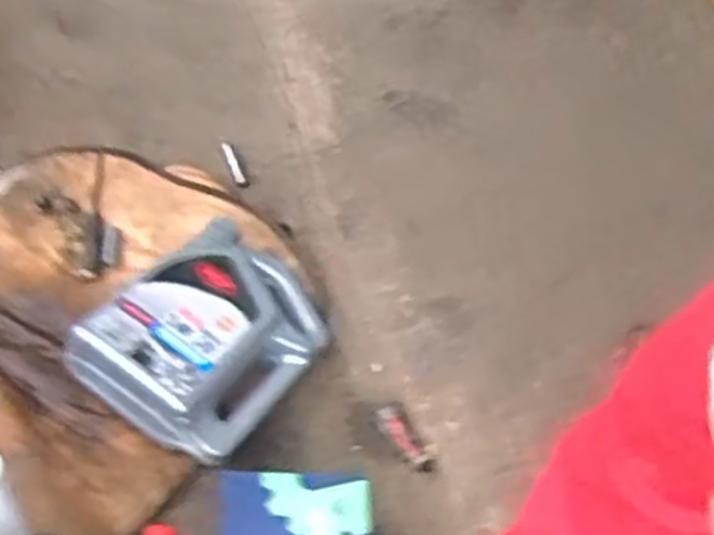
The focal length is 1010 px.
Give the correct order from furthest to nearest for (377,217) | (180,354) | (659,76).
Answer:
(659,76) > (377,217) > (180,354)

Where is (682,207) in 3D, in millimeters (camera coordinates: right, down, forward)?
(477, -85, 1526)

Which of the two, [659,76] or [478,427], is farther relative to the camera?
[659,76]

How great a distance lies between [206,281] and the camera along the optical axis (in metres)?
1.231

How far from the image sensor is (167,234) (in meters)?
1.425

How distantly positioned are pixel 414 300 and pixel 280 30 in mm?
600

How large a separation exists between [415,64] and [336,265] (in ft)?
1.426

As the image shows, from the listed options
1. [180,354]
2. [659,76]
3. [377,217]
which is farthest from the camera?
[659,76]

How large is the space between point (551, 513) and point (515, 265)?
0.568 metres

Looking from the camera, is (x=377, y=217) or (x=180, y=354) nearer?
(x=180, y=354)

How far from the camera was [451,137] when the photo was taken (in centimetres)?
159.2

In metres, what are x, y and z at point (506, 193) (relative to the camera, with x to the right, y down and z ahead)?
(0.219, -0.106, 1.521)

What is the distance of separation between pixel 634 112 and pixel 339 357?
69.8 cm

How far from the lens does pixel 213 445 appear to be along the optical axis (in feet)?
3.712

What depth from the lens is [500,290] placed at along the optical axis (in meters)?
1.378

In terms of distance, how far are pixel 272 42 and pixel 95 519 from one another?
0.894m

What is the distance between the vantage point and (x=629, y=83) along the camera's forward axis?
68.75 inches

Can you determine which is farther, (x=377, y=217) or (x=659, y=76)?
(x=659, y=76)

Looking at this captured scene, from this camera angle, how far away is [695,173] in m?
1.582

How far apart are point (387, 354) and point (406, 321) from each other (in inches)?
2.09

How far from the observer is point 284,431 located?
1.255 meters

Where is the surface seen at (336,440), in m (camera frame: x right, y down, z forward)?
(-0.026, 0.219, 1.258)

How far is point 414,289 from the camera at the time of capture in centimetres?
137.6
